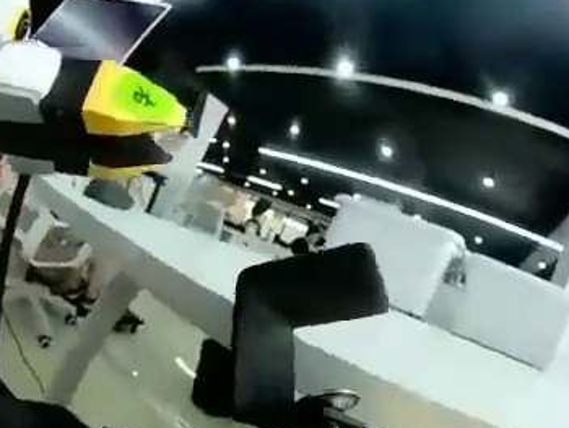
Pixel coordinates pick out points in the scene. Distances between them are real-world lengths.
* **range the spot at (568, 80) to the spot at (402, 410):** 309.1 centimetres
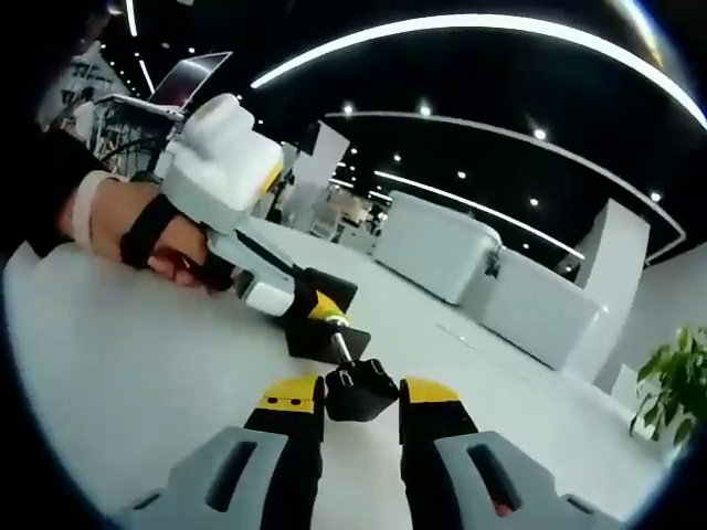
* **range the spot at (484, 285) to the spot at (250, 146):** 76.4 centimetres
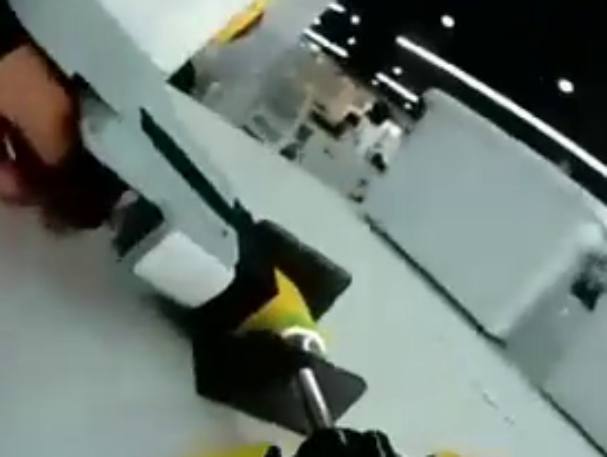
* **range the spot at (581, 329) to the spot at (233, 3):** 69.4 centimetres
